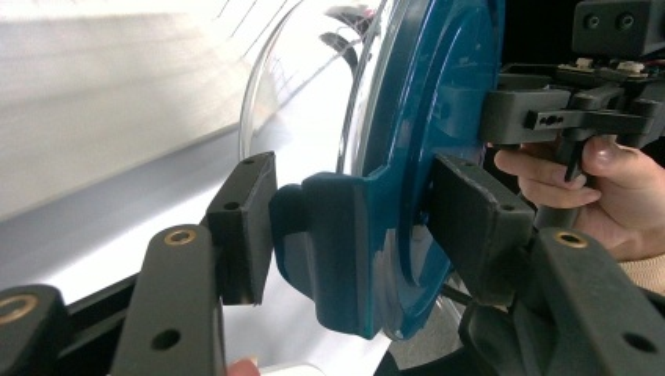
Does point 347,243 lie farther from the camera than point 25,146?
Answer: nope
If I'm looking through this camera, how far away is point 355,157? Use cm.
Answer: approx. 9.6 cm
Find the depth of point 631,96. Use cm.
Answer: approx. 17.0 cm
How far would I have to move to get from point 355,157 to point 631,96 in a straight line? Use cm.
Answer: approx. 16.6 cm
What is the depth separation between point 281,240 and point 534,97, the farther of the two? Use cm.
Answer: approx. 4.7 cm
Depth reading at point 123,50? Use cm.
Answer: approx. 28.9 cm
